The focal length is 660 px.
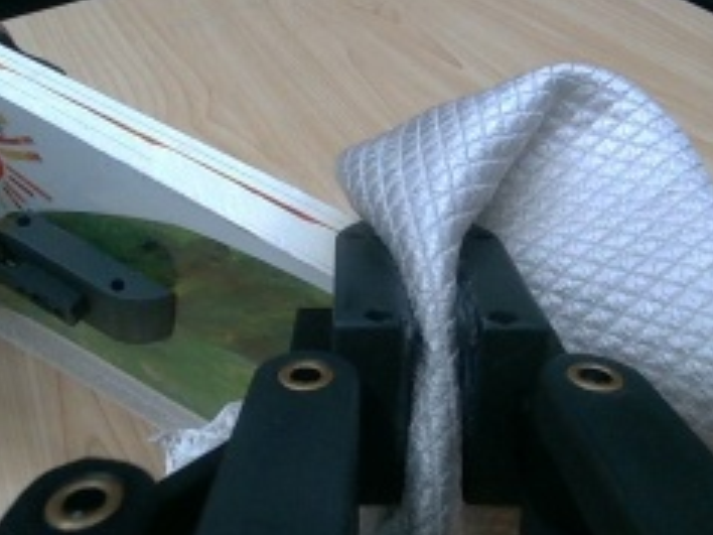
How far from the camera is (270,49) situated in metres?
0.435

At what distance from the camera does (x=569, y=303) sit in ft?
0.363

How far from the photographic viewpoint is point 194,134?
0.372 meters

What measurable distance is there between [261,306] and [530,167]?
5.8 cm

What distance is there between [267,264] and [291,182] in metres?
0.231

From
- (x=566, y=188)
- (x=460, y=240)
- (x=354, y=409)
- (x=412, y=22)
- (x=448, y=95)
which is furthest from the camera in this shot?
(x=412, y=22)

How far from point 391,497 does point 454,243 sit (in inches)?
1.36

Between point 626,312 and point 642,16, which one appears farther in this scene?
point 642,16

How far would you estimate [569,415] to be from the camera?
66 mm

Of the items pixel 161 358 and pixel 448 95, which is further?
pixel 448 95

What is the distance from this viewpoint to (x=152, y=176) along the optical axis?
0.108 m

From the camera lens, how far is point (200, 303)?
0.144 meters

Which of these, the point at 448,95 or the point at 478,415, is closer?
the point at 478,415

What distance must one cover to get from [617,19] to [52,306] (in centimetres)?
43.7

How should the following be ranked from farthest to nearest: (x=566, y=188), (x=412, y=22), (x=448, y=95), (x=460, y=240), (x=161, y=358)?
(x=412, y=22)
(x=448, y=95)
(x=161, y=358)
(x=566, y=188)
(x=460, y=240)

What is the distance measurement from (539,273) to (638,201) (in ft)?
0.071

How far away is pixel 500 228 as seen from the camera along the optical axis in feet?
0.382

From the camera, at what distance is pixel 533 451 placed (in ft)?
0.249

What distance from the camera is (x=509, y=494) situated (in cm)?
8.2

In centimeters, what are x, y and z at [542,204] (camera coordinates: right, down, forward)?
(3.3, -1.1, 11.6)

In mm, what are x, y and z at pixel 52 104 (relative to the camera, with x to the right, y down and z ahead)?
(-59, -32, 126)

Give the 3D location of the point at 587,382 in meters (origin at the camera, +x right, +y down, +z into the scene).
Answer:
(0.025, 0.012, 0.072)
